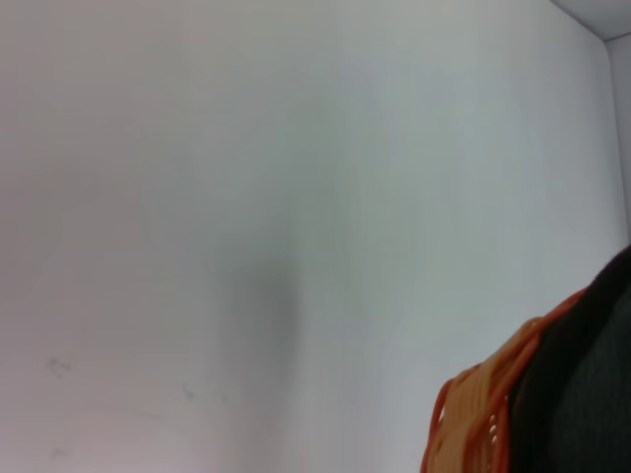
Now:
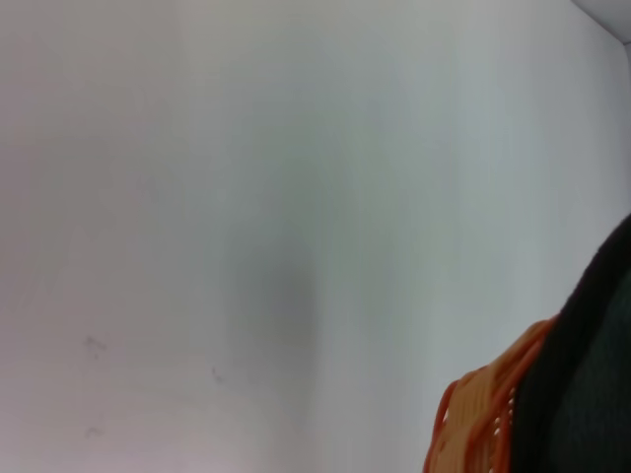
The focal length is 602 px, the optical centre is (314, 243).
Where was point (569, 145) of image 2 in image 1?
[552, 147]
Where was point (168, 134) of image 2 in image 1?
[133, 149]
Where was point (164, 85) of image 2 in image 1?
[128, 99]
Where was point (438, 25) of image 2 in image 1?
[414, 30]
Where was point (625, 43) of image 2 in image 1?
[605, 41]
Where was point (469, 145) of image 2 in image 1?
[448, 150]
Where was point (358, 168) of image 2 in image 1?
[333, 178]
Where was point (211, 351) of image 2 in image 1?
[182, 367]
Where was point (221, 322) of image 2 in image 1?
[192, 338]
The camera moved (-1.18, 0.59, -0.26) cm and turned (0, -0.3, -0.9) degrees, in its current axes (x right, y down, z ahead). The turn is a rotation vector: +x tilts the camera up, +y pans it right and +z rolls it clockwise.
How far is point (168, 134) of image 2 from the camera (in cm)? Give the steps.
Same point in image 1: (133, 149)
Lens distortion: small
Corrected for the turn = (133, 149) rotated by (0, 0.3, 0.9) degrees = (138, 146)
Shift in x = 138 − 168 = -30 px
Pixels from centre = 138 − 314 = -176 px
Depth = (focal length × move right − pixels from centre × move ahead) / shift = (602 × (-1.18) − (-176) × (-0.26)) / (-30) = (-710.36 − 45.76) / (-30) = -756.12 / (-30) = 25.2 cm
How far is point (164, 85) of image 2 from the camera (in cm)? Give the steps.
Same point in image 1: (128, 99)
Lens distortion: small
Corrected for the turn = (128, 99) rotated by (0, 0.3, 0.9) degrees = (134, 96)
Shift in x = 134 − 164 = -30 px
Pixels from centre = 134 − 314 = -180 px
Depth = (focal length × move right − pixels from centre × move ahead) / shift = (602 × (-1.18) − (-180) × (-0.26)) / (-30) = (-710.36 − 46.8) / (-30) = -757.16 / (-30) = 25.2 cm
